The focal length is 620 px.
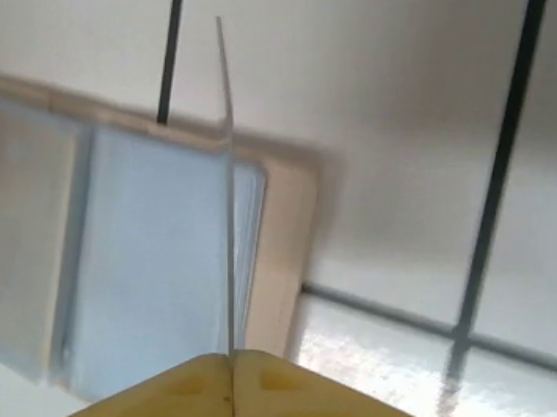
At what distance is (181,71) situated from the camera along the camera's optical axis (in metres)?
0.187

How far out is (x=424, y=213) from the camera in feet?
0.547

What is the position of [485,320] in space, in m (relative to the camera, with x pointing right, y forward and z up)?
(0.052, 0.166, -0.028)

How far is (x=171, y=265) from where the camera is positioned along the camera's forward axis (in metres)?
0.192

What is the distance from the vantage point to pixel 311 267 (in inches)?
7.14

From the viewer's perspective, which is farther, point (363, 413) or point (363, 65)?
point (363, 65)

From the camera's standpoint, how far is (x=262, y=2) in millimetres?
173

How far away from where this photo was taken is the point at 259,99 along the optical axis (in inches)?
7.03

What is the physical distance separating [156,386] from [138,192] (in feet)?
0.391

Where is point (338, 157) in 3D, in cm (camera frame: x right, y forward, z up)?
(1.6, 17.3, 1.4)

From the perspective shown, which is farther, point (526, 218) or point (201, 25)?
point (201, 25)

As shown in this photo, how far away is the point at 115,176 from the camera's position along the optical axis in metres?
0.195

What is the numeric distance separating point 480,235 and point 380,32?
58mm

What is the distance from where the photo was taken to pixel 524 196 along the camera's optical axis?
15.7cm

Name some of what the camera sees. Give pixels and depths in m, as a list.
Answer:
- single credit card (229, 246): 0.184 m

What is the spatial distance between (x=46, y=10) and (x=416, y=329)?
157 millimetres

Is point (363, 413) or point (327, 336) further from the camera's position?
point (327, 336)

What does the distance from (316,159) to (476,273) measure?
5.1cm
